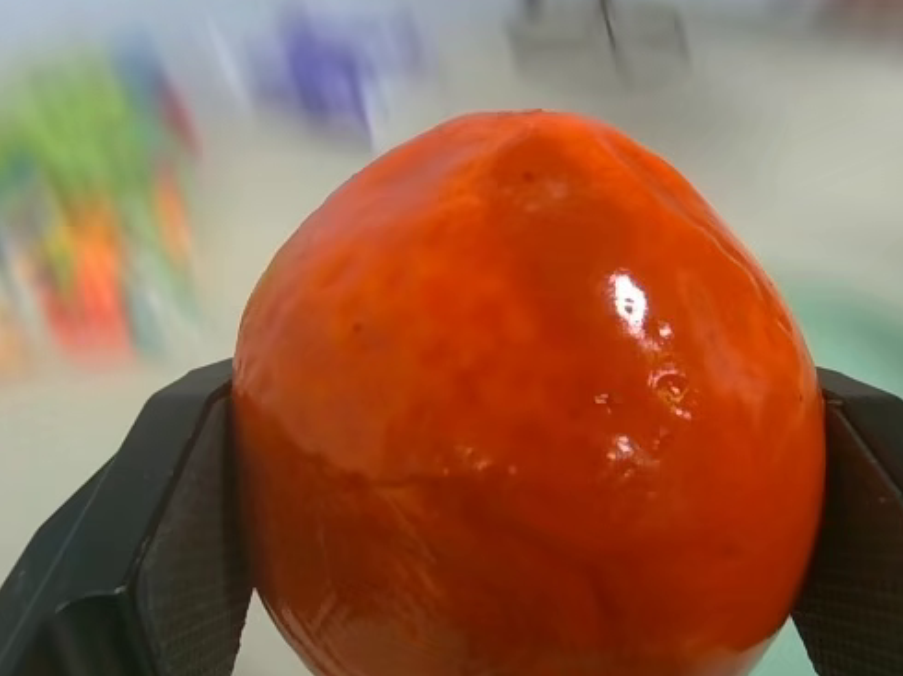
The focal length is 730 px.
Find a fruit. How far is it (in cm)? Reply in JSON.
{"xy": [531, 437], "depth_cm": 6.0}
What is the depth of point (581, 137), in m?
0.072
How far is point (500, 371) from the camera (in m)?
0.062
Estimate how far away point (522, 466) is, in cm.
6.0
